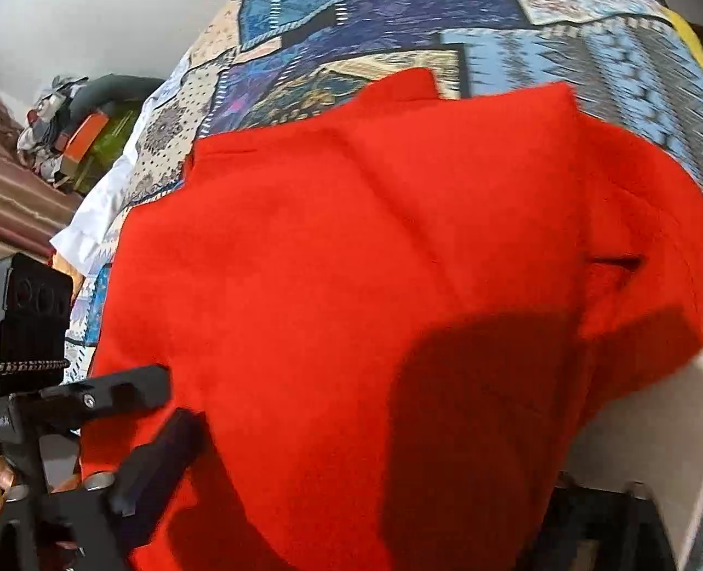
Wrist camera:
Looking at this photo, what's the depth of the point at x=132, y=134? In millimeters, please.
639 mm
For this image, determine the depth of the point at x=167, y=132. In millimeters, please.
448 mm
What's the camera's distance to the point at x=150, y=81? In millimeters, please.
1184 mm
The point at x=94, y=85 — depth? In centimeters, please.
100.1 cm
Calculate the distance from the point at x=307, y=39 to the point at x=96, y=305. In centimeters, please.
47.5 cm
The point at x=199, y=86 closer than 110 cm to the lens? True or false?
true
